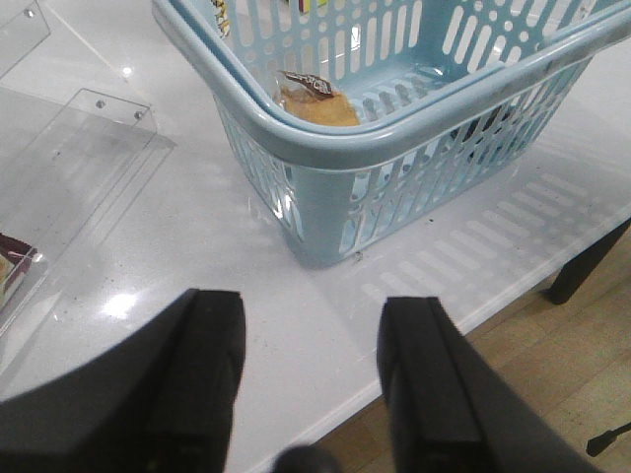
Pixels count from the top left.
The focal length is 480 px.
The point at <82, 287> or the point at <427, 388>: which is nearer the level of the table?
The point at <82, 287>
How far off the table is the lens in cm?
~36.1 centimetres
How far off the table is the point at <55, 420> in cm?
~29.1 centimetres
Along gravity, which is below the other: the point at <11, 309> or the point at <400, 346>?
The point at <11, 309>
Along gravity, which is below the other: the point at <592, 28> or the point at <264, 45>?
The point at <264, 45>
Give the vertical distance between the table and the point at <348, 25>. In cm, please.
~8.4 centimetres
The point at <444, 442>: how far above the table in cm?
~28.5 centimetres
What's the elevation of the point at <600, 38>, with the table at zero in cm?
~18.1 centimetres
